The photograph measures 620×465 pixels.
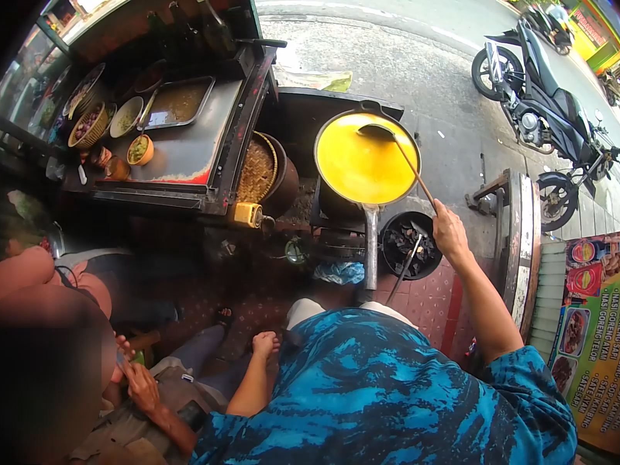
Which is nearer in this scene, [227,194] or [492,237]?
[227,194]

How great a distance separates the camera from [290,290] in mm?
1262

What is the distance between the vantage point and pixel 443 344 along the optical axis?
1194 millimetres

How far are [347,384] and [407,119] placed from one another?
1746 millimetres

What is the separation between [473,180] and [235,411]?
184.0cm

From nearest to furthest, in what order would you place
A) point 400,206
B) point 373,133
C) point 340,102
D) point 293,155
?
point 373,133 → point 340,102 → point 293,155 → point 400,206

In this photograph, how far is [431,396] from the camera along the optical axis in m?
0.174

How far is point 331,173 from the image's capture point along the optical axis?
2.254 ft

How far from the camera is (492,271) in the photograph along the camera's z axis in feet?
4.041

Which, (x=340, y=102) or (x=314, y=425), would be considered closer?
(x=314, y=425)

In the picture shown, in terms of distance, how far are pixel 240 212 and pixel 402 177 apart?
468 millimetres

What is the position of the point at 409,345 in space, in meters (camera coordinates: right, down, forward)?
(0.141, 0.162, 0.292)

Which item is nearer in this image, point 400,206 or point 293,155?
point 293,155

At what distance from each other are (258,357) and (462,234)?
57.1cm

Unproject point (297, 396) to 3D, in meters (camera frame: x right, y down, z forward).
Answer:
(-0.016, 0.176, 0.211)

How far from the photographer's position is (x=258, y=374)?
479 mm

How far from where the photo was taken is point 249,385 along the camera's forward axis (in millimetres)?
432

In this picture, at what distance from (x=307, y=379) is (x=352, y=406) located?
0.072 metres

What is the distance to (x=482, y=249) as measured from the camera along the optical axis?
4.245 ft

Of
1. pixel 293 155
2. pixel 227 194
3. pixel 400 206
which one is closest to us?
pixel 227 194

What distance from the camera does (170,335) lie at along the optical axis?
1237mm

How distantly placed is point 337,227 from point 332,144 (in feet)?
1.220

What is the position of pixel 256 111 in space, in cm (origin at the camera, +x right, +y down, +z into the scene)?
(-17.3, -37.7, 66.6)
